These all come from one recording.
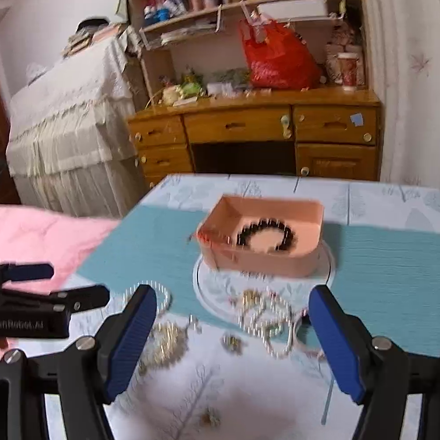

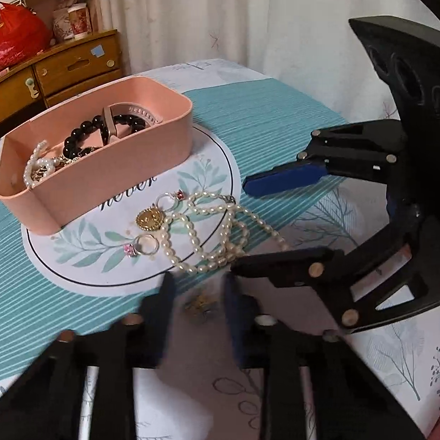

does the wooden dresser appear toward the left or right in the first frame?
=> right
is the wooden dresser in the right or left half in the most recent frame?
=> left
